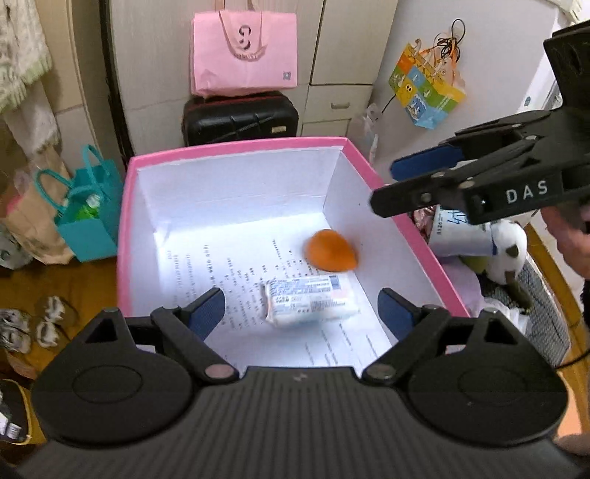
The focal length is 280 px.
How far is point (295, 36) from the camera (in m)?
0.699
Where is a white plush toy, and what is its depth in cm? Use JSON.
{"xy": [507, 254], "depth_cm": 27.3}
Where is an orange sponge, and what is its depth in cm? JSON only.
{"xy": [330, 251], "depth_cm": 27.1}
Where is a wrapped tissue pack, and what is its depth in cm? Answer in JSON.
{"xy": [312, 299], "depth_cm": 24.1}
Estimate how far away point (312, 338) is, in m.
0.238
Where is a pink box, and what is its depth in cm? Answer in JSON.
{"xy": [236, 147], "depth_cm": 23.4}
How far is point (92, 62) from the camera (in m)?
0.665
